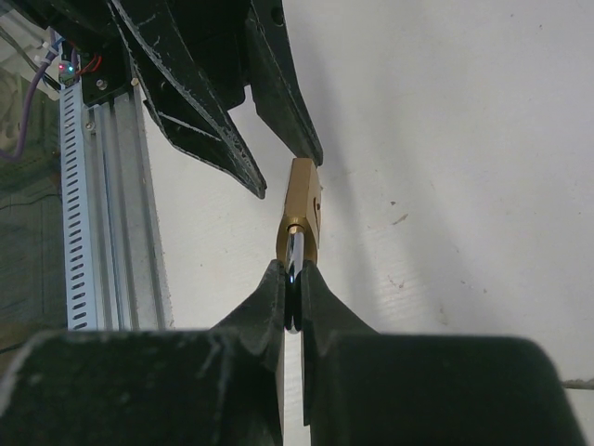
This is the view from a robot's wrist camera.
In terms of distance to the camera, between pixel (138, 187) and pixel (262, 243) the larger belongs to pixel (138, 187).
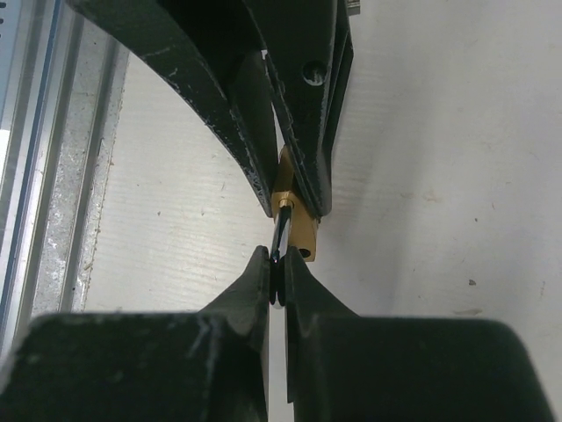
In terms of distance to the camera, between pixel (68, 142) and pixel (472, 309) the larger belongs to pixel (68, 142).
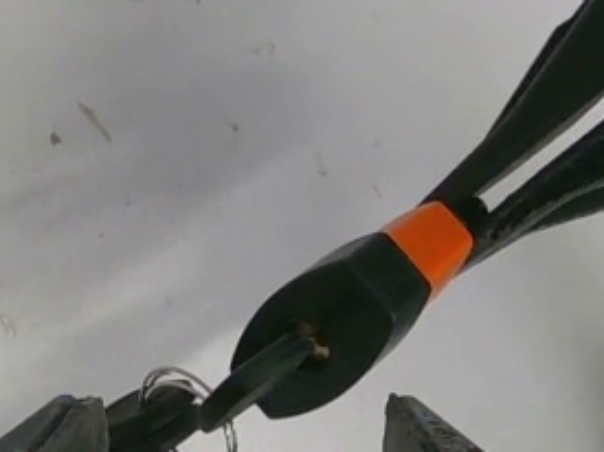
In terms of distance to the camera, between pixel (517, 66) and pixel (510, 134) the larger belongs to pixel (517, 66).
